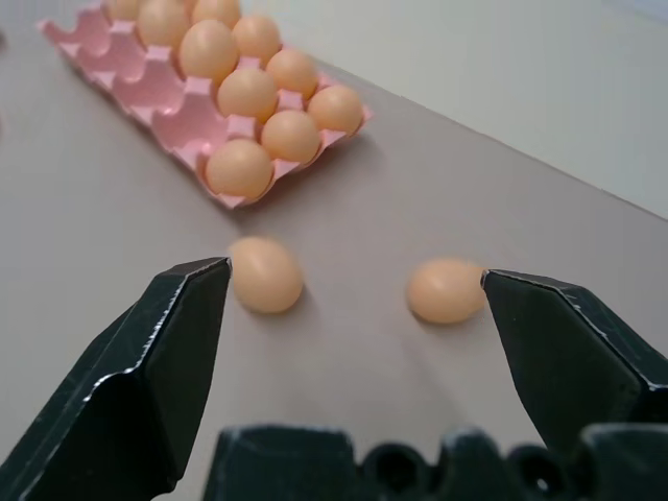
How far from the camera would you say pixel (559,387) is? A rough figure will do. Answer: 7 centimetres.
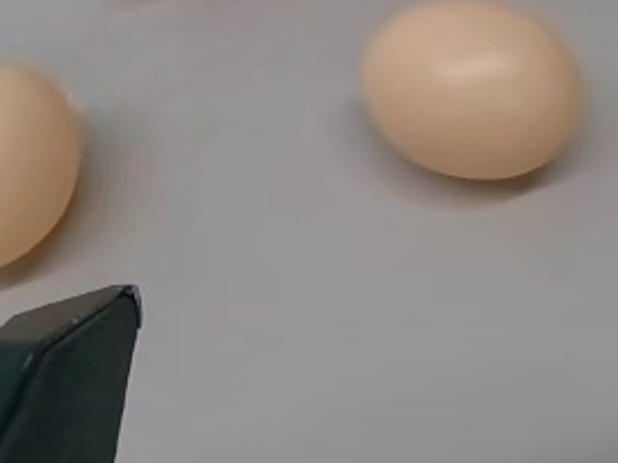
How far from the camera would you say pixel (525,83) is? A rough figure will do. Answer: 18 centimetres.
